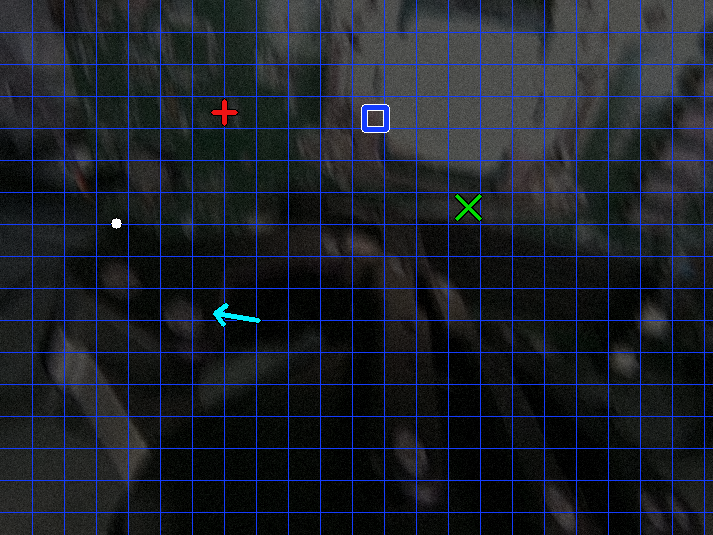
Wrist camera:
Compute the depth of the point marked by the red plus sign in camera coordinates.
16 cm.
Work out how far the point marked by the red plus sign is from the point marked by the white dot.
8 cm.
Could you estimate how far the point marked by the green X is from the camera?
16 cm.
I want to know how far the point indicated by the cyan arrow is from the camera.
8 cm.
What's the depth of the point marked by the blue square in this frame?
14 cm.
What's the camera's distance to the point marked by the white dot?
20 cm.
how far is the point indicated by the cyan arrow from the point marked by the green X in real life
11 cm.
